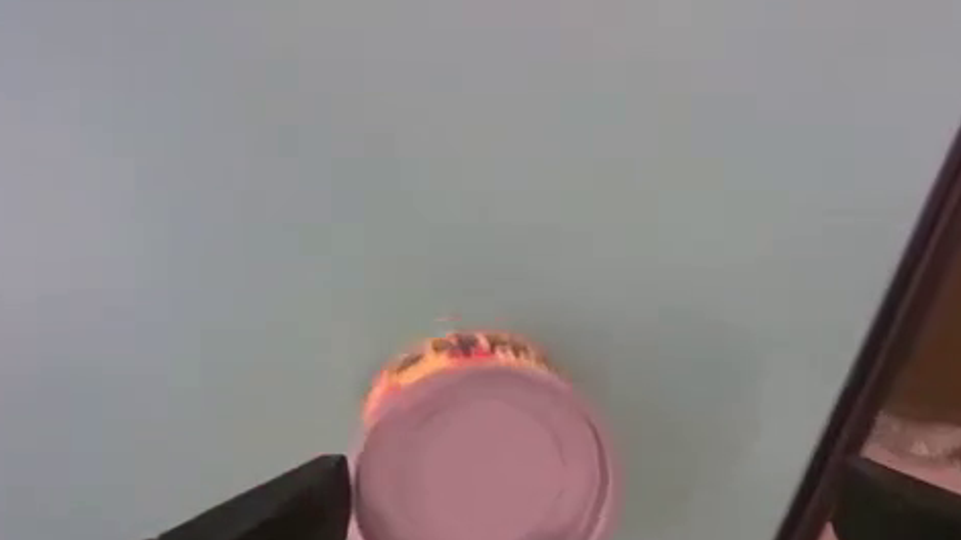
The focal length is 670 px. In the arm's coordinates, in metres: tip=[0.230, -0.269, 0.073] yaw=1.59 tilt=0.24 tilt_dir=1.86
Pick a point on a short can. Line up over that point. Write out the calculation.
Short can: at (483, 491)
Where the gripper would land: (532, 394)
Error right in the picture ≈ -0.012 m
Error up in the picture ≈ -0.023 m
Picture right, in the arm's axes = (cos(yaw), sin(yaw)) = (cos(1.59), sin(1.59)) = (-0.019, 1.000)
Picture up, in the arm's axes = (-sin(yaw), cos(yaw)) = (-1.000, -0.019)
Move = error right × picture right + error up × picture up = -0.012 × (-0.019, 1.000) + (-0.023) × (-1.000, -0.019) = (0.023, -0.012) m
Target = tip + move = (0.230, -0.269) + (0.023, -0.012) = (0.253, -0.281) m
Distance to move = √(0.023² + (-0.012)²) = 0.026 m
Lined up already (within 0.02 m)? 0.026 ≥ 0.02, so no
